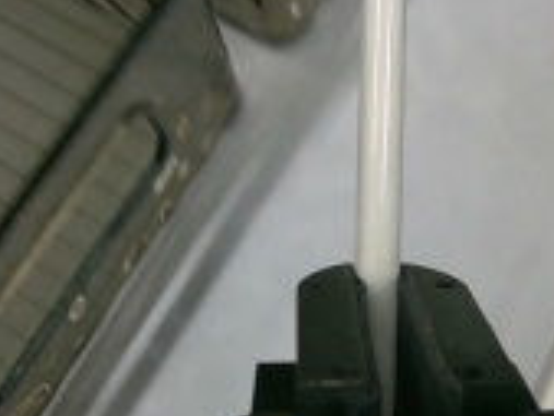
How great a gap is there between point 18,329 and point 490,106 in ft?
0.491

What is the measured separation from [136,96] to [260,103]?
7.1 centimetres

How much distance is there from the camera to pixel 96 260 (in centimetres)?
18.9

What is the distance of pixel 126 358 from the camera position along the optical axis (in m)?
0.213

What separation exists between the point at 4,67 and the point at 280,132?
3.66 inches

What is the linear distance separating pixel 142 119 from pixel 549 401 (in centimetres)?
13.5

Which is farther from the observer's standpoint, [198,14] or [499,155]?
[499,155]

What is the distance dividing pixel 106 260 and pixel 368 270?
0.117m

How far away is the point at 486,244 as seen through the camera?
0.687 feet

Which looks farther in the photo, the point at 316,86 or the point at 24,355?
the point at 316,86

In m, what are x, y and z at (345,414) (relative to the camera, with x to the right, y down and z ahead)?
(0.007, 0.020, 0.069)

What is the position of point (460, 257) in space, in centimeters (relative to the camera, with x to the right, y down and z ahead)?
(5.5, 1.5, 20.9)

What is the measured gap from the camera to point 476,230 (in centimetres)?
21.1

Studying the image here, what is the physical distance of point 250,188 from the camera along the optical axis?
222 mm

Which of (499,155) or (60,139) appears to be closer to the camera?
(60,139)

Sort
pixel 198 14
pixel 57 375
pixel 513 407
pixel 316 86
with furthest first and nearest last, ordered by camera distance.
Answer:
pixel 316 86, pixel 57 375, pixel 198 14, pixel 513 407

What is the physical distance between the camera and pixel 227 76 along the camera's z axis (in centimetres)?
20.7

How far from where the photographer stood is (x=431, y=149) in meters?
0.219

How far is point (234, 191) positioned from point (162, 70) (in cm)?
6.2

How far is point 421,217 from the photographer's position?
214mm

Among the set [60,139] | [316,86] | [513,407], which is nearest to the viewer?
[513,407]

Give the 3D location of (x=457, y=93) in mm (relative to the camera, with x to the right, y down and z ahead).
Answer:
(56, -35, 223)

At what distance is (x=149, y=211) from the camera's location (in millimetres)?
202
